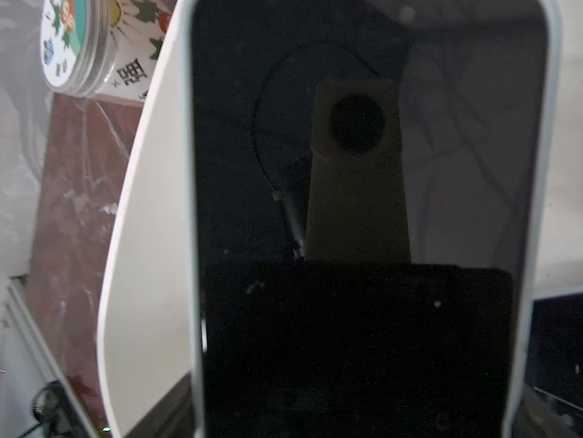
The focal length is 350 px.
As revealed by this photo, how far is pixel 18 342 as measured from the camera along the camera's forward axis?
63.0 cm

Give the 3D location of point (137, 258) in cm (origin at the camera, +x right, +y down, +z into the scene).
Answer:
(-8.6, 2.0, 22.3)

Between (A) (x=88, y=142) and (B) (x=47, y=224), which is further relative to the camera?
(B) (x=47, y=224)

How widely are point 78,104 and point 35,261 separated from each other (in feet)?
0.796

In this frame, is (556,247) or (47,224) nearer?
(556,247)

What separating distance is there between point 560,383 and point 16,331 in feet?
2.395

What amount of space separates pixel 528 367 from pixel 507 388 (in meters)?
0.094

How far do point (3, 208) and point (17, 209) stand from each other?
0.017 meters

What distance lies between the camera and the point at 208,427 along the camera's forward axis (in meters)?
0.080

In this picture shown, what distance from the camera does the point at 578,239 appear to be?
0.417 ft

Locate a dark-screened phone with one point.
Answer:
[363,168]

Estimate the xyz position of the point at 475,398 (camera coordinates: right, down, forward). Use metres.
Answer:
(0.036, 0.033, 0.067)

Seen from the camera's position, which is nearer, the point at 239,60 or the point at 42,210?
the point at 239,60

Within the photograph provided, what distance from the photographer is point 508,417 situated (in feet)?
0.229

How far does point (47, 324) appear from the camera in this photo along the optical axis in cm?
55.5

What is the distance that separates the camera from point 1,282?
653 millimetres

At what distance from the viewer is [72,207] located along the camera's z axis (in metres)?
0.486

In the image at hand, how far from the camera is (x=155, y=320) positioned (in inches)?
9.43
